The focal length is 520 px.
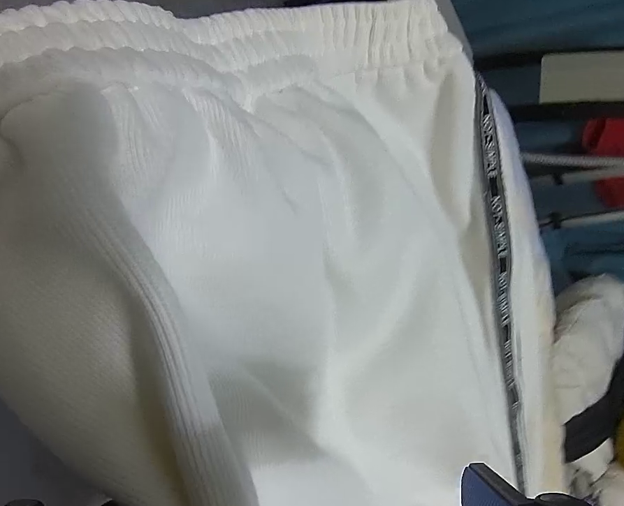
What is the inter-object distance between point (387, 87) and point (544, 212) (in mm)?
1336

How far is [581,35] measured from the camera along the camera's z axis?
4.403 feet

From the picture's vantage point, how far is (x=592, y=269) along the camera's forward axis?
148.0cm

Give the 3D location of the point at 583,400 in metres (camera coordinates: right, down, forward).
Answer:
(0.647, 0.333, 1.097)

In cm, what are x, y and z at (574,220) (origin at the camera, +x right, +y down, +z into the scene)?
(68.1, -10.6, 126.2)

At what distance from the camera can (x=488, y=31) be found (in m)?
1.495

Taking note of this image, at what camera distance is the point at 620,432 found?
3.748 ft

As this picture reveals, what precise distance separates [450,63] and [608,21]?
136.7cm

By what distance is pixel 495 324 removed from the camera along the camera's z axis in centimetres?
37.7

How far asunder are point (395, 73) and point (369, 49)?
25mm

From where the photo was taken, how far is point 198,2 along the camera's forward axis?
47.84 inches

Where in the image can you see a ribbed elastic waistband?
(175,27)

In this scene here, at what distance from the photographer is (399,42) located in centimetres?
30.4

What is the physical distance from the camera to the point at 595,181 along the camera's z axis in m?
1.376
